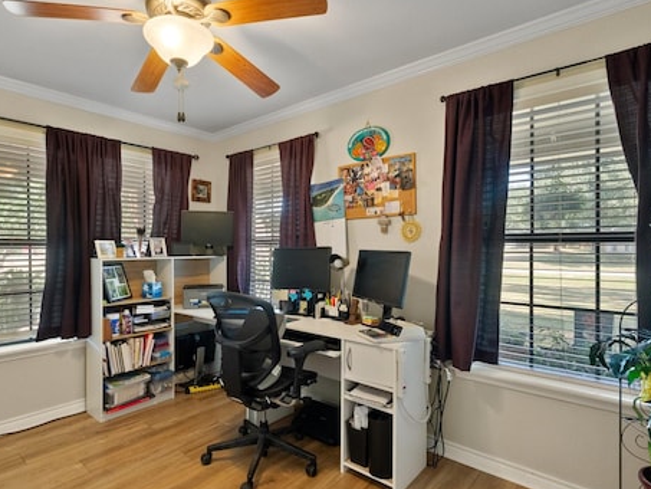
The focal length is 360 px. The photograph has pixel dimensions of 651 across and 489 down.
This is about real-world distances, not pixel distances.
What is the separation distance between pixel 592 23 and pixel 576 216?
3.32ft

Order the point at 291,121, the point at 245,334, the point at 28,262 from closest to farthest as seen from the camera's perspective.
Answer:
1. the point at 245,334
2. the point at 28,262
3. the point at 291,121

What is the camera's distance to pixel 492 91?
2.36m

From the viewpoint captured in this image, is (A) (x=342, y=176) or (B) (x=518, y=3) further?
(A) (x=342, y=176)

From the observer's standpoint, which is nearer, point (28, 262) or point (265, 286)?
point (28, 262)

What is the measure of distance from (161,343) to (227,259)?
104 centimetres

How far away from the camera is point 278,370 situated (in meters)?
2.18

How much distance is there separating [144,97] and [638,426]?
150 inches

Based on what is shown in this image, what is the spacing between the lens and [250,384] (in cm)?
205

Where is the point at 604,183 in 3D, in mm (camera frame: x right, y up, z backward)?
(1448, 315, -2139)

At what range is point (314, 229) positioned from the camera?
122 inches

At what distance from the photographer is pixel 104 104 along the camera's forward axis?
116 inches

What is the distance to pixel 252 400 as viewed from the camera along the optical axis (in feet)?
6.75

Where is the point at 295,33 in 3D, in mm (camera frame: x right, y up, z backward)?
(-197, 1222, -2145)

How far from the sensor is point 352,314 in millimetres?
2531

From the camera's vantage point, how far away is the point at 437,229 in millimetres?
2553

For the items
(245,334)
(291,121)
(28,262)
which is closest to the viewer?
(245,334)

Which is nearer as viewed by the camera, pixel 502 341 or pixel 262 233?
pixel 502 341

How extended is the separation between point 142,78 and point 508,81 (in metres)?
2.11

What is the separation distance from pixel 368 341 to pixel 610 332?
4.13 ft

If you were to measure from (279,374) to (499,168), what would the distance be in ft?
5.96

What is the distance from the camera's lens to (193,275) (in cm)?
366

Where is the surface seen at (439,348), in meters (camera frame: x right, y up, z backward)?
(0.70, -0.67, -2.40)
